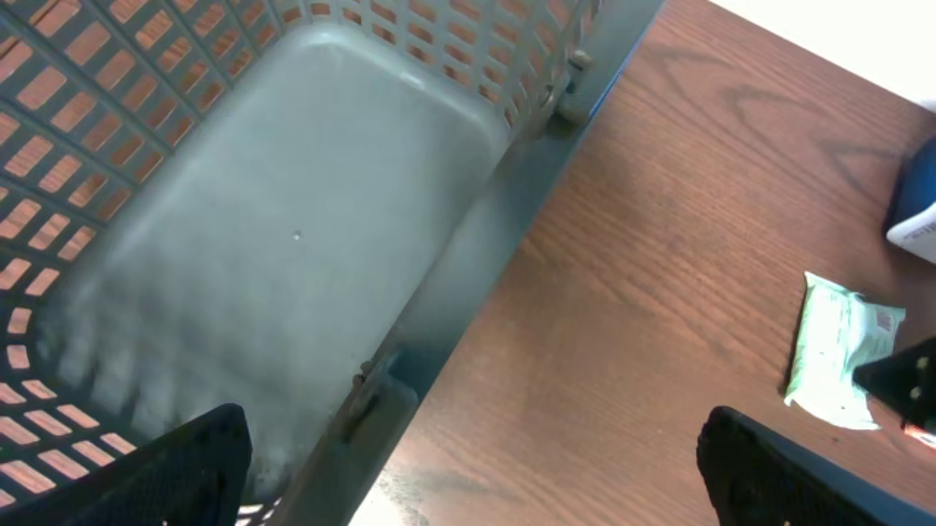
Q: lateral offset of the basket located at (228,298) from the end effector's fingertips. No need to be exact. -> Left by 19 centimeters
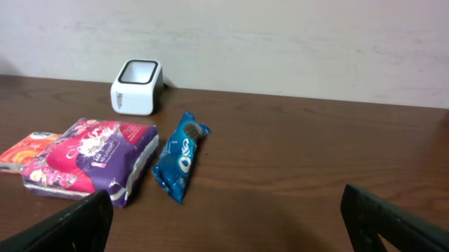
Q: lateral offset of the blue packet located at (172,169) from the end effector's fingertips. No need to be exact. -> Left by 7 centimeters
